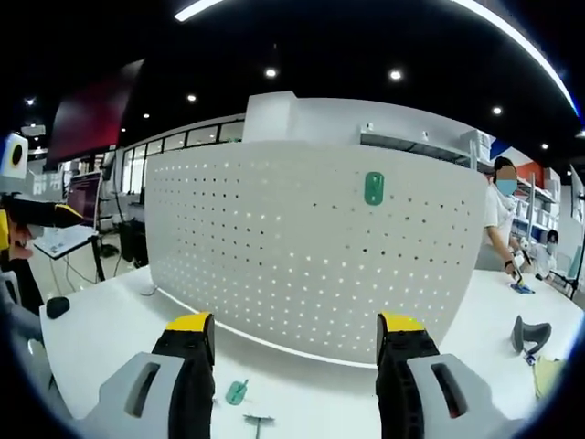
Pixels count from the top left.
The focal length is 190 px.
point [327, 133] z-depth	250.4 centimetres
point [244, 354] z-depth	29.6 centimetres
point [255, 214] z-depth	29.5 centimetres
